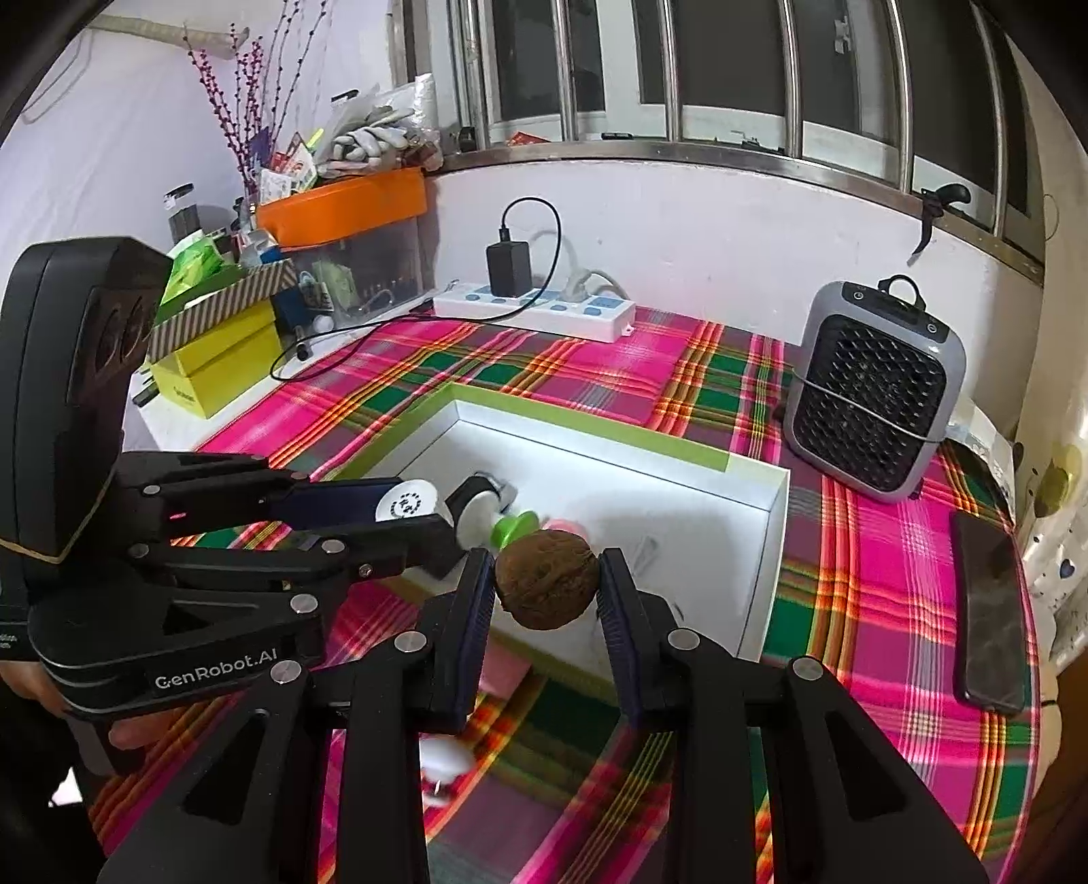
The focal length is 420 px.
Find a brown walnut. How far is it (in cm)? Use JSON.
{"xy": [547, 578], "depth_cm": 10.6}
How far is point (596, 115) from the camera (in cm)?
44.2
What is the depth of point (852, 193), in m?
0.286
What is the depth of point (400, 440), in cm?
27.4
